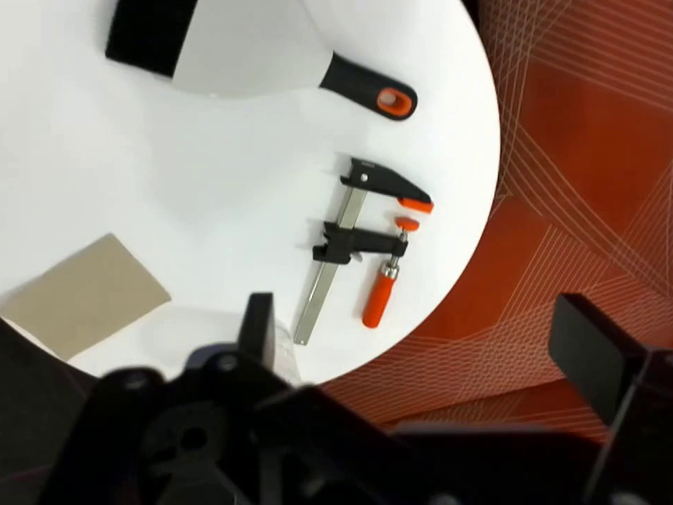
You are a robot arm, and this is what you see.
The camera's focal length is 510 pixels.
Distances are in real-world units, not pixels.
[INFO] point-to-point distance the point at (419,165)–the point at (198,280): 11.1 inches
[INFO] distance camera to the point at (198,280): 23.3 inches
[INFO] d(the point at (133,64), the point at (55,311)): 11.9 inches
